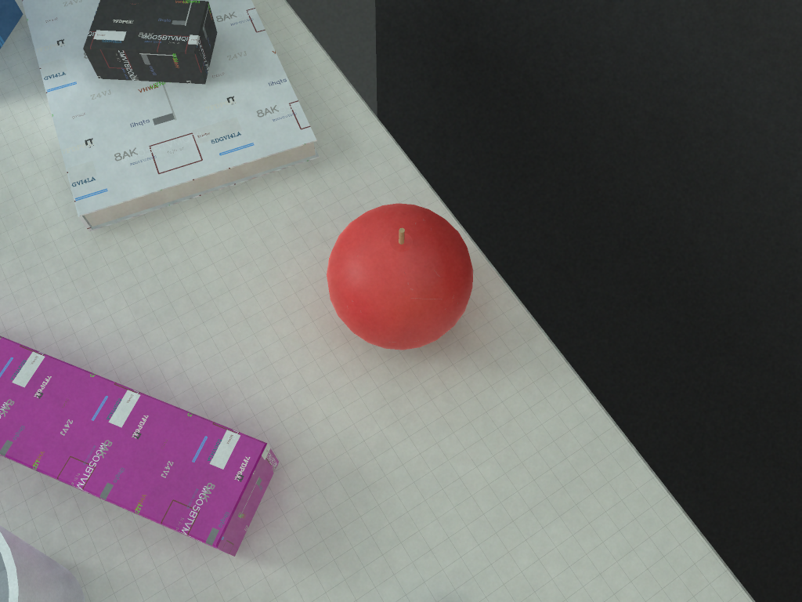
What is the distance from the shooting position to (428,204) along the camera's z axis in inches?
15.74

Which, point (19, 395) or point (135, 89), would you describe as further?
point (135, 89)

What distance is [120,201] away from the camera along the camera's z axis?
377 mm

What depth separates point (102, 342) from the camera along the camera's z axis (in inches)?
14.06

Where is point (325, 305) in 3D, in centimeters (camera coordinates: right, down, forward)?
(-4.1, 0.2, 36.9)

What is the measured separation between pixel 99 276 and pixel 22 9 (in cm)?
22.6

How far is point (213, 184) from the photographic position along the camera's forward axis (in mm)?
398

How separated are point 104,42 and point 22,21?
112 millimetres

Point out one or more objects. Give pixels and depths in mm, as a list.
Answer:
- box (152, 41): 396 mm

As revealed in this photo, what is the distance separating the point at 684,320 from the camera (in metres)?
0.644

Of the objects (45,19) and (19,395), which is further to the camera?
(45,19)

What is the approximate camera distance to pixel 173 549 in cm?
31.3

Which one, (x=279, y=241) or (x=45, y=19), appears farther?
(x=45, y=19)

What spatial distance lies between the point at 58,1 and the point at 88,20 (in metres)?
0.029

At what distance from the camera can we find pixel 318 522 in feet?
1.048

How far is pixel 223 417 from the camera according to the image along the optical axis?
34.1 cm

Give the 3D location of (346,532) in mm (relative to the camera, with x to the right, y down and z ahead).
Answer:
(-26, 109, 318)

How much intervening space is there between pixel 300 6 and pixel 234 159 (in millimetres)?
1441
